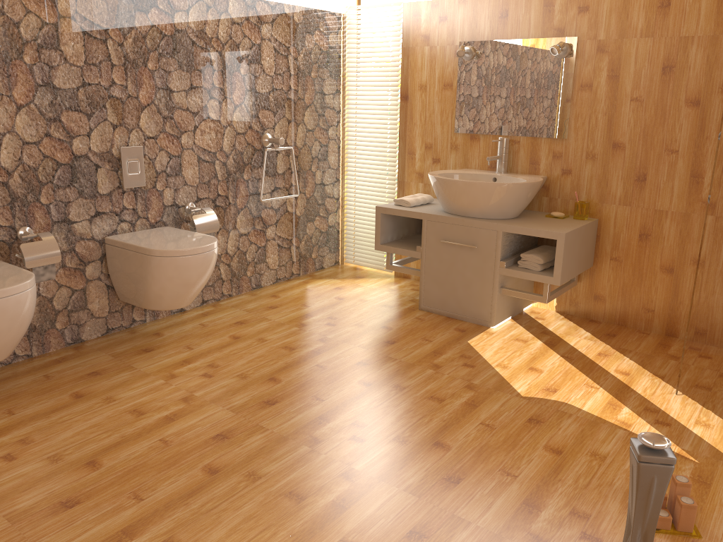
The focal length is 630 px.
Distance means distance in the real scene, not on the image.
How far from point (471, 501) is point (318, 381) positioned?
0.97 meters

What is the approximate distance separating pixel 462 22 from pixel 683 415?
2436 millimetres

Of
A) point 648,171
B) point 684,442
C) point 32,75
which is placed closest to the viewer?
point 684,442

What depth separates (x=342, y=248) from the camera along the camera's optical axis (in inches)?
179

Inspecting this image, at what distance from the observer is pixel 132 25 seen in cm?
296

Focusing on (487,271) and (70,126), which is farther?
(487,271)

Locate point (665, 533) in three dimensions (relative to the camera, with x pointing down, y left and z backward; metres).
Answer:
(0.75, -0.87, -1.78)

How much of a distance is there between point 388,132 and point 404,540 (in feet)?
10.1

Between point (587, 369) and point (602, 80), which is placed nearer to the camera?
point (587, 369)

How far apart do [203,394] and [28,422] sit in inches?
25.2

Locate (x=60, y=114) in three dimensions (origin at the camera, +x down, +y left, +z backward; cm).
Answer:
(-69, 133, -277)

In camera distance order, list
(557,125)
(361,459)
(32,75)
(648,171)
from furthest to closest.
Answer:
(557,125), (648,171), (32,75), (361,459)

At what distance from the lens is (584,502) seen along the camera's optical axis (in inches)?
75.5

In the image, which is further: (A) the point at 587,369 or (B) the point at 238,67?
(B) the point at 238,67

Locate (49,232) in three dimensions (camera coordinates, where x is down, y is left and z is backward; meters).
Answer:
(-0.17, 1.36, -2.74)

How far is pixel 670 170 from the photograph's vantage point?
10.3ft

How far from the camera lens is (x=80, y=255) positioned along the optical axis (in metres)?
2.96

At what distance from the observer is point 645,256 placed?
329 centimetres

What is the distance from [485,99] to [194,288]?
198cm

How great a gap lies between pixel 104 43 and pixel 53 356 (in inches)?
57.6

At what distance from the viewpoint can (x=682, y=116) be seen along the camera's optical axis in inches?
120

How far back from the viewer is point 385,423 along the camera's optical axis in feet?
7.77

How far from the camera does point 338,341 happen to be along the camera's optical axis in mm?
3150
